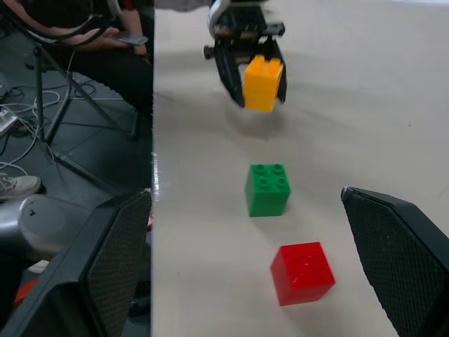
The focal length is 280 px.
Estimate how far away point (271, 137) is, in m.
0.316
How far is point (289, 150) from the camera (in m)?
0.304
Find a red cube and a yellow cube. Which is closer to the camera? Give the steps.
Red cube: pixel (303, 277), depth ≈ 18.0 cm
Yellow cube: pixel (262, 74), depth ≈ 25.7 cm
Depths: 18.0 < 25.7
Answer: red cube
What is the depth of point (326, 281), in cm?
18.0
